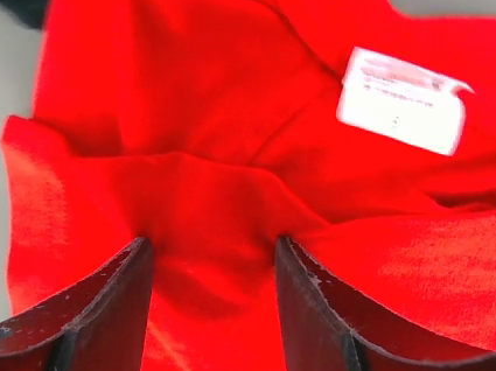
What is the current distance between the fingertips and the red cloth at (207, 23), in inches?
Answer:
2.7
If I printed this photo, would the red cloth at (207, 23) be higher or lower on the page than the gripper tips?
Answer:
higher
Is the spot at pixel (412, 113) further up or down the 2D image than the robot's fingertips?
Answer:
up
